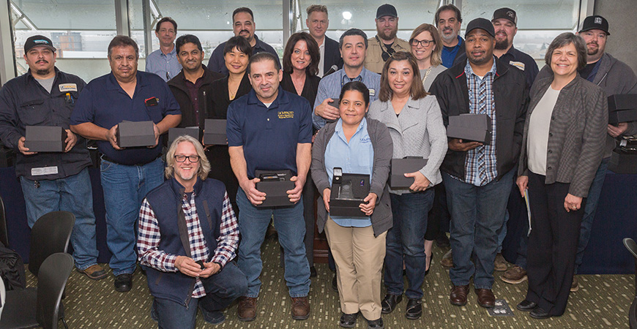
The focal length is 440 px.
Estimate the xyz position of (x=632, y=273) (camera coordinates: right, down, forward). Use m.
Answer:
(2.36, 0.82, 3.32)

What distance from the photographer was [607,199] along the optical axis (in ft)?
10.4

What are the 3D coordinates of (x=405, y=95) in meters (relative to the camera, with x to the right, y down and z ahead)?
(0.51, -0.40, 2.56)

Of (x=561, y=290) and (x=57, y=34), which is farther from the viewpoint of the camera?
(x=57, y=34)

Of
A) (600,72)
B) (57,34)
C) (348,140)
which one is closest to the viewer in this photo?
(348,140)

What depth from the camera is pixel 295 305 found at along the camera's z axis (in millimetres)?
2811

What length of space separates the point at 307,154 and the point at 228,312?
3.78 feet

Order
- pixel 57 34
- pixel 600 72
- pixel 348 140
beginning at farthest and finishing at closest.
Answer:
1. pixel 57 34
2. pixel 600 72
3. pixel 348 140

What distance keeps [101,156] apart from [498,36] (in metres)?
3.14

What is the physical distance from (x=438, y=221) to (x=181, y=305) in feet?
5.78

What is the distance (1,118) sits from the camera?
3172mm

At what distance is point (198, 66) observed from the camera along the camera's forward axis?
3424 mm

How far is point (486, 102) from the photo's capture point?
8.71 ft

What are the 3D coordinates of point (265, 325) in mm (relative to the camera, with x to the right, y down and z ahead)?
(-326, 991, 2713)

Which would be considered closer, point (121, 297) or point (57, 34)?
point (121, 297)

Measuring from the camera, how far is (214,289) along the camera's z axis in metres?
2.54

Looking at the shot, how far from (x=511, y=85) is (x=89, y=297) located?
10.2ft

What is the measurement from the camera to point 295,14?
6.10 m

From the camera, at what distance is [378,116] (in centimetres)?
261

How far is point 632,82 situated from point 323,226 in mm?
2284

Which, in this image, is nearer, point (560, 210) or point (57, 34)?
point (560, 210)

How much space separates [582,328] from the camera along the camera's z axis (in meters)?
2.64

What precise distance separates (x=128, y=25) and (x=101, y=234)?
3.65 meters
